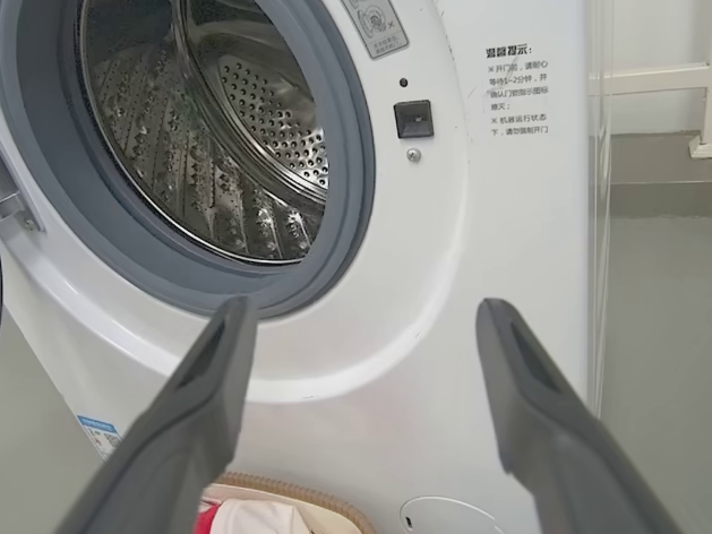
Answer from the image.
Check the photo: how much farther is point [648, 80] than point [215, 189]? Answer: The gap is 20.6 centimetres.
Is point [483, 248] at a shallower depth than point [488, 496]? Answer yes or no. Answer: Yes
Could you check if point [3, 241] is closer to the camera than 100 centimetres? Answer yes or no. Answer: Yes
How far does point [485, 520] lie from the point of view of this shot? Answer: 47.1 centimetres, roughly.
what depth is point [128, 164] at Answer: The depth is 55.0 centimetres.
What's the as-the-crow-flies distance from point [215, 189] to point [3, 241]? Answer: Roughly 27.2 centimetres in a straight line.
